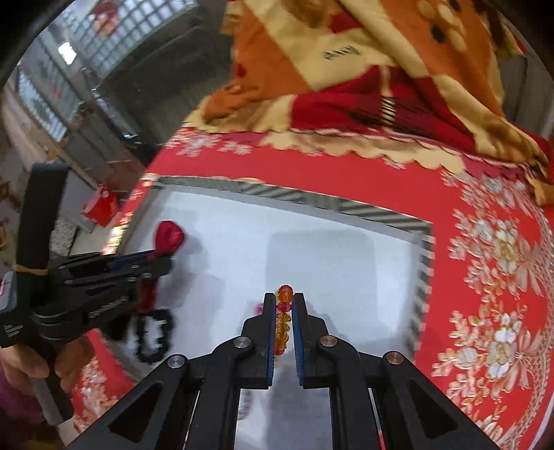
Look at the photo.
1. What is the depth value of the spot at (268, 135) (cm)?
approx. 28.2 cm
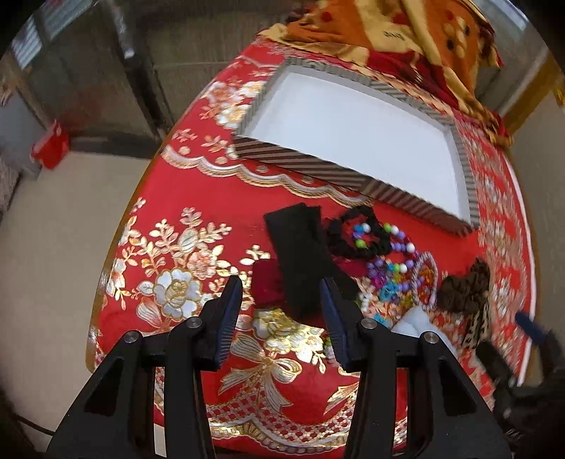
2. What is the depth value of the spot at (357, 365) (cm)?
approx. 6.4 cm
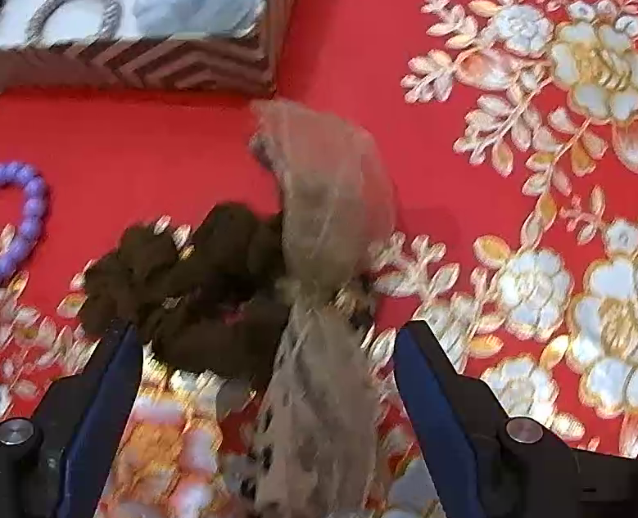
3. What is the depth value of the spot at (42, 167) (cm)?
approx. 19.8 cm
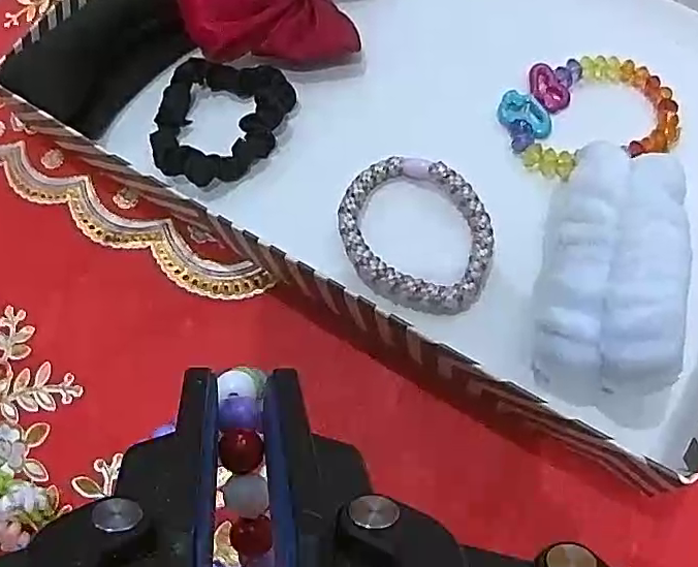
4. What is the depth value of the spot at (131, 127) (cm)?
approx. 27.3 cm
